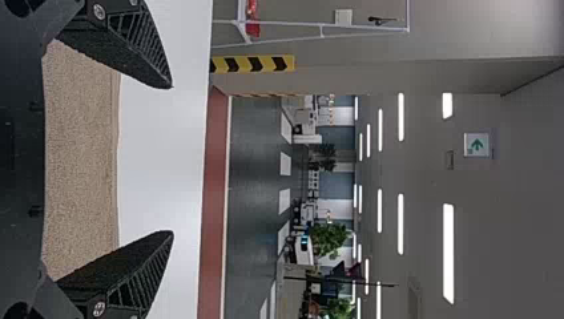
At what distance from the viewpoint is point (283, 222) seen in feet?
24.407

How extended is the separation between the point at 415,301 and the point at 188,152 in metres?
5.736

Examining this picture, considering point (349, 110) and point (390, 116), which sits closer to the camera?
point (390, 116)

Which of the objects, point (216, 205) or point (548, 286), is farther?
point (216, 205)

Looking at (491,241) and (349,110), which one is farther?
(349,110)

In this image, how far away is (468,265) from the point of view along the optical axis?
3.274 meters

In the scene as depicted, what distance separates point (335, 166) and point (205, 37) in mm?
13782

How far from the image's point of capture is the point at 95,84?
301 mm

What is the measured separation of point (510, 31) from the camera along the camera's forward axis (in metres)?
1.968

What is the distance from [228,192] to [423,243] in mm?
3458

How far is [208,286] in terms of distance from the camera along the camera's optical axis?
2.900 metres

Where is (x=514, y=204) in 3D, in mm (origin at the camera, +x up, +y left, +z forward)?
(-402, -2000, 2512)

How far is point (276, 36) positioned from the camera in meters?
2.219

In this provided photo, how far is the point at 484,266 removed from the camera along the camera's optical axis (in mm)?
2946

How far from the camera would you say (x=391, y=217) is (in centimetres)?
716.7

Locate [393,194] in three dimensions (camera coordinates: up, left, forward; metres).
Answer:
(-0.887, -2.593, 7.007)

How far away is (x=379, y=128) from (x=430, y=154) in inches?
175.03

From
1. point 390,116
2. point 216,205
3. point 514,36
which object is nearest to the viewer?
point 514,36

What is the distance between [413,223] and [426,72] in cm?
393.1

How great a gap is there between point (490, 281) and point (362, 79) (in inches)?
93.98

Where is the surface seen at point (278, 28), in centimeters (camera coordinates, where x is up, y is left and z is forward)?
(99.9, 5.9, 221.4)

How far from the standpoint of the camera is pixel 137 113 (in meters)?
0.407

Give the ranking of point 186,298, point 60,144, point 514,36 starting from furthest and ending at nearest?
point 514,36 → point 186,298 → point 60,144
